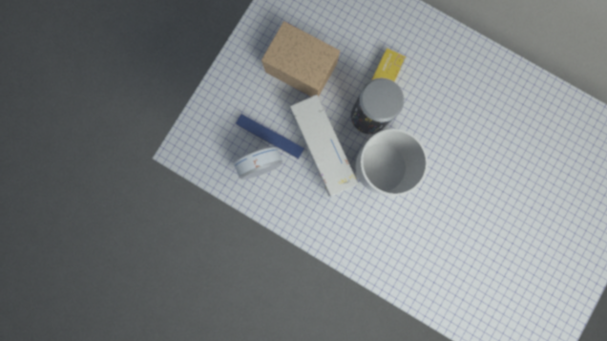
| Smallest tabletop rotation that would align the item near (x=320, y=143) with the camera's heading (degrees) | 21 |
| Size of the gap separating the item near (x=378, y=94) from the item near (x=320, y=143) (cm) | 4.9 |
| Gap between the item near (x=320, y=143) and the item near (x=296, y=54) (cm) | 0.8 |
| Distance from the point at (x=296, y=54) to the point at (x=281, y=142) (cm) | 16.4 |
